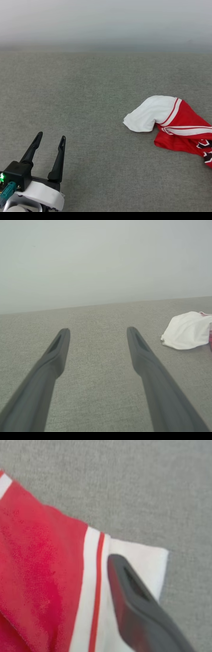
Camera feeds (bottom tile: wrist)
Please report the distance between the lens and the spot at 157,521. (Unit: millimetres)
around 231 millimetres
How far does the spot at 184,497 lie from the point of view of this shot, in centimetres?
around 25.0 centimetres
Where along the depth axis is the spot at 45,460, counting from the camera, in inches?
around 8.6 inches
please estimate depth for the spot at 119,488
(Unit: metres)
around 0.230 metres
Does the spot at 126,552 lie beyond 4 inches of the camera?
yes
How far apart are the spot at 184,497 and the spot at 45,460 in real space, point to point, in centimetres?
around 12.0 centimetres
